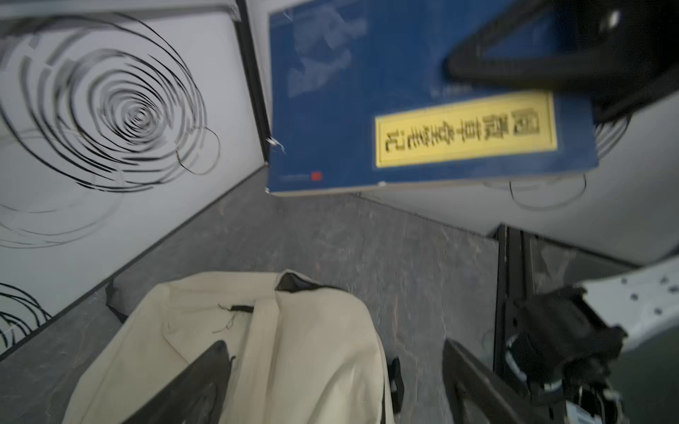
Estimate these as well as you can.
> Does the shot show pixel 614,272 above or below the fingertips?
In the shot, pixel 614,272 is above the fingertips.
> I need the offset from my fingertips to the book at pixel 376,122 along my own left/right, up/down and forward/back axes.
2.4 centimeters right, 6.9 centimeters up and 9.4 centimeters forward, relative to the hand.
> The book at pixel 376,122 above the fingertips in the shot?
Yes.
